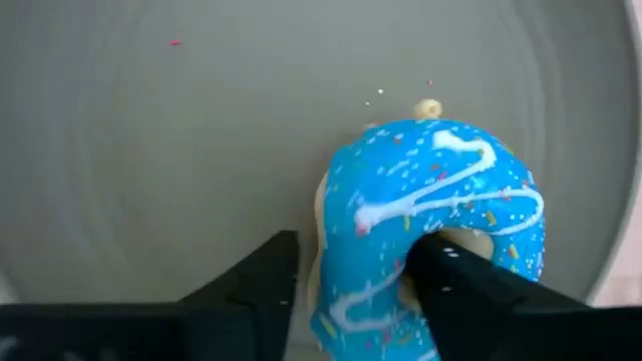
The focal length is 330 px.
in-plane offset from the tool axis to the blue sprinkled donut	right: 2 cm; up: 3 cm
